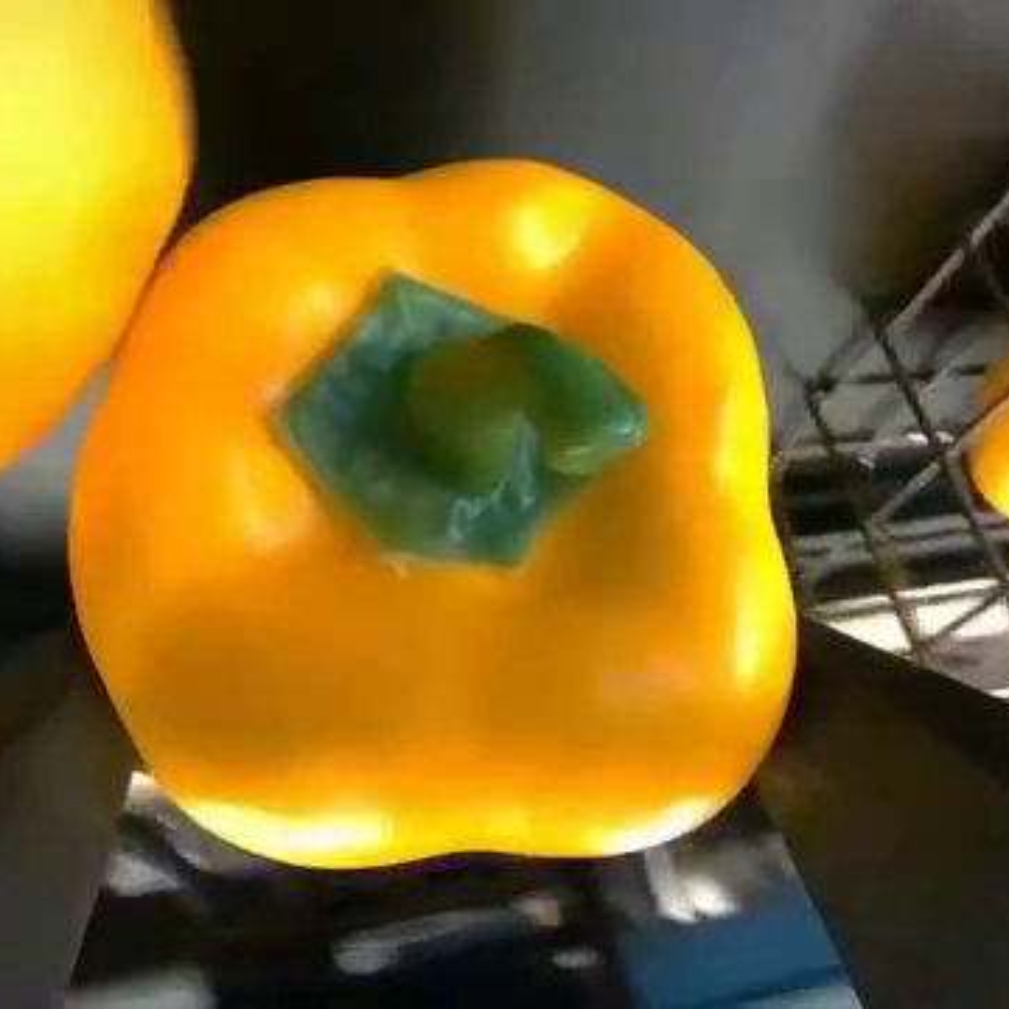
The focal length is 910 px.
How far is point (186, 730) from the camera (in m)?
0.081
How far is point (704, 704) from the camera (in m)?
0.078
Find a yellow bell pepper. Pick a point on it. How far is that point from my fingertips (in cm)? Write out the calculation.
Where the fingertips would meet: pixel (466, 657), depth ~ 10.9 cm
Yellow bell pepper: pixel (435, 505), depth ~ 7.9 cm
Forward = object depth - fingertip depth = 7.9 - 10.9 = -3.0 cm
Right of the fingertips ~ -0.6 cm
Down from the fingertips ~ -1.8 cm
Total distance = sqrt(forward**2 + right**2 + down**2) = sqrt((-3.0)**2 + (-0.6)**2 + (-1.8)**2) = 3.5 cm
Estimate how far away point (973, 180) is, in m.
0.170
